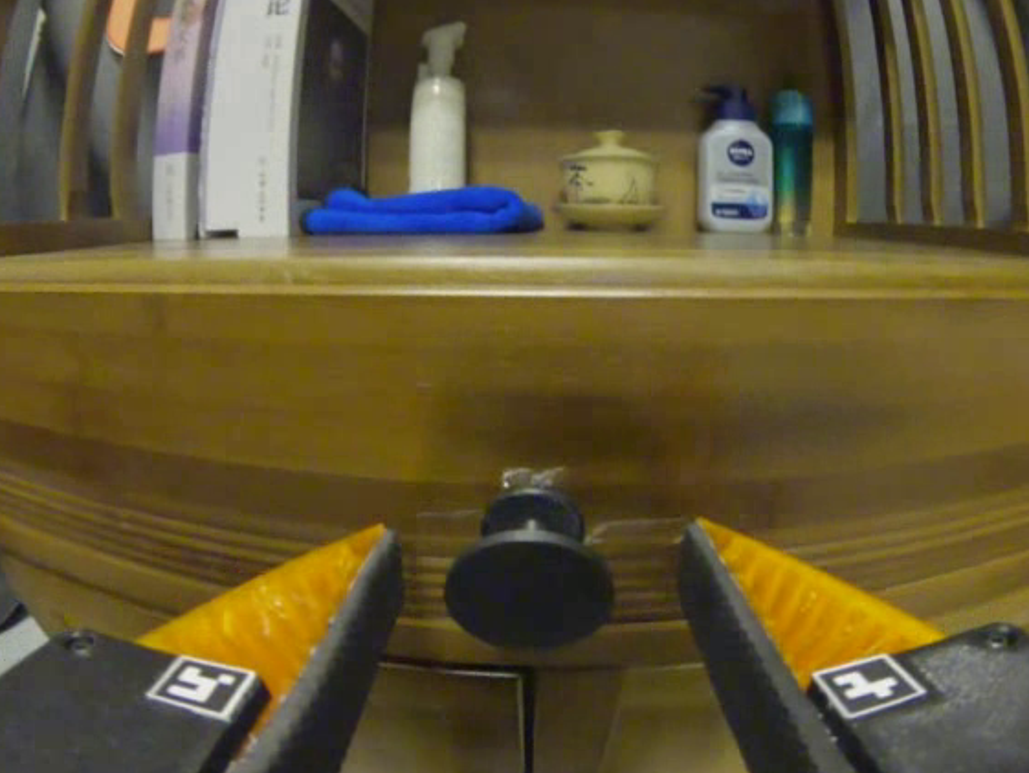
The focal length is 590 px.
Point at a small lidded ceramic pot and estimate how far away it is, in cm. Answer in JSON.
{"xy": [609, 177], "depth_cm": 40.6}
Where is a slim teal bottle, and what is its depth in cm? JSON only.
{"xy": [795, 155], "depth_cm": 46.1}
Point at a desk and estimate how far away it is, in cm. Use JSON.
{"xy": [918, 267], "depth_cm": 14.1}
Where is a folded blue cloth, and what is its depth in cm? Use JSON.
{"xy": [424, 213], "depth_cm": 34.5}
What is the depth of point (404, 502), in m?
0.15
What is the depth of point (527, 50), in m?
0.47
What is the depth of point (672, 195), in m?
0.49
